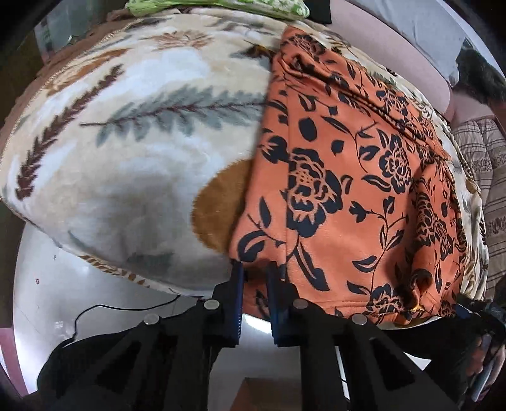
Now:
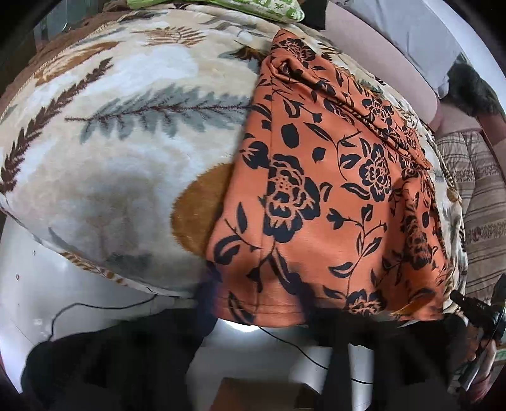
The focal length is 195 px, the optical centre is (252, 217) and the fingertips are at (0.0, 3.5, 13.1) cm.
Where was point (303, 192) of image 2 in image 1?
[325, 185]
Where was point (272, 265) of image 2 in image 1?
[298, 260]
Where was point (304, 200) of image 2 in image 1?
[326, 193]
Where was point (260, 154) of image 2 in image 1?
[279, 148]
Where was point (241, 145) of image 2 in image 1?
[259, 140]
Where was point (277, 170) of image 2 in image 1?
[297, 164]
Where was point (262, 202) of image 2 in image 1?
[284, 196]
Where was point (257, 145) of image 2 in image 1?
[275, 140]
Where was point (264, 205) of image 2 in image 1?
[286, 198]
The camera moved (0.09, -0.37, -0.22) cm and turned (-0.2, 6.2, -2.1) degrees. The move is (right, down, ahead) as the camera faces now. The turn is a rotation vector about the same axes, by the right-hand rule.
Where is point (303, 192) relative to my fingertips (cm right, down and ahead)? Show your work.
Match in image 1: (325, 185)
Lens distortion: small
Corrected for the turn = (325, 185) rotated by (0.2, -6.2, 2.1) degrees = (303, 188)
Shift in y = 188 - 192 = -4 px, too small to triangulate
Estimated depth ≈ 15.1 cm
Right of the camera ≈ 4.1 cm
Down from the camera ≈ -2.0 cm
From the fingertips = (right, down, depth) - fingertips = (4.1, -2.0, 15.1) - (0.0, 3.5, 13.1) = (4.1, -5.5, 2.0) cm
Between the fingers? no
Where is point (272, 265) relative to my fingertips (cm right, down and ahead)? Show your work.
Match in image 1: (298, 260)
Lens distortion: small
Corrected for the turn = (298, 260) rotated by (0.2, -6.2, 2.1) degrees = (275, 260)
Shift in y = 260 - 265 = -5 px, too small to triangulate
Estimated depth ≈ 13.4 cm
Right of the camera ≈ 1.5 cm
Down from the camera ≈ 3.4 cm
From the fingertips = (right, down, depth) - fingertips = (1.5, 3.4, 13.4) - (0.0, 3.5, 13.1) = (1.5, -0.1, 0.3) cm
Between the fingers? yes
